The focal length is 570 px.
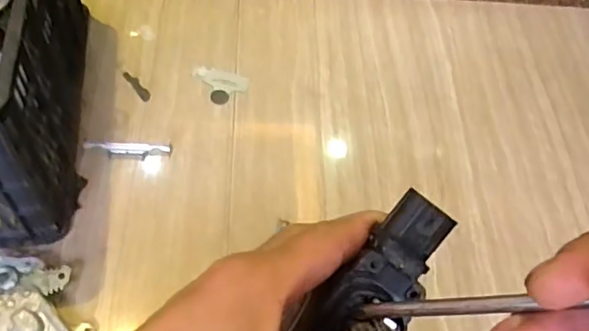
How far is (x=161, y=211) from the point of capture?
809 millimetres

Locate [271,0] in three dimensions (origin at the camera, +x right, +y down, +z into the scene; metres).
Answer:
(-0.044, -0.308, 1.059)

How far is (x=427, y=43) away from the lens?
104.1 cm

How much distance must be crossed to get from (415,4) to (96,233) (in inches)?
28.27

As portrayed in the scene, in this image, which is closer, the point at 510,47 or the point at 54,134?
the point at 54,134

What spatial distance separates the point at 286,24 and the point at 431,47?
266mm

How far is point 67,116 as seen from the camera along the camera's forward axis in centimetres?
85.7

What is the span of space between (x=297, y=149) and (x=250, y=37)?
0.249 m

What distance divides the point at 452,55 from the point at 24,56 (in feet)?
2.324

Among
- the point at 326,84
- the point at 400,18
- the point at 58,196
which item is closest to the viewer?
the point at 58,196

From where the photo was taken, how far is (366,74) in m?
0.979

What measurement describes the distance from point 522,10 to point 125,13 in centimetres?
74.7

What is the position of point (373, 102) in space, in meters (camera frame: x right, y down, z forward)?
(0.131, -0.105, 0.943)

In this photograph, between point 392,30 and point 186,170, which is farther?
point 392,30

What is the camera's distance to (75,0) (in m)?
0.907

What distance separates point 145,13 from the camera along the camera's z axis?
101.3 centimetres

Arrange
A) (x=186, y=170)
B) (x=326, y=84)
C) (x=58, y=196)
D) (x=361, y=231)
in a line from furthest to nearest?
(x=326, y=84)
(x=186, y=170)
(x=58, y=196)
(x=361, y=231)

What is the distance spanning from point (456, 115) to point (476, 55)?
14.5cm

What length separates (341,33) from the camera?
1.034 metres

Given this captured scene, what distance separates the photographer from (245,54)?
0.984 metres

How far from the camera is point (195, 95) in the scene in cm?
92.7

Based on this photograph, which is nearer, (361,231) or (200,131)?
(361,231)

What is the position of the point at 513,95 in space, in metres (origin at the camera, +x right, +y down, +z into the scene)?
(0.383, -0.122, 0.991)
